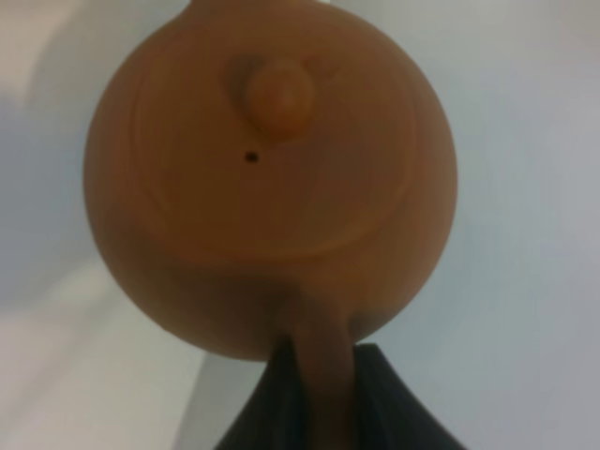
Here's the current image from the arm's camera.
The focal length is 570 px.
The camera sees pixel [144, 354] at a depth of 30.2 cm.
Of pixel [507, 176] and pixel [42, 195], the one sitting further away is pixel [507, 176].
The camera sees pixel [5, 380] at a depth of 22.8 cm.
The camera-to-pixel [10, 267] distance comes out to 21.1 cm.
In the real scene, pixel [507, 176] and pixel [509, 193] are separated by 0.9 cm, point to point.
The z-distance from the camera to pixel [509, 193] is 31.5 cm.
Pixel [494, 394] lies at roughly 34.3 cm from the camera.
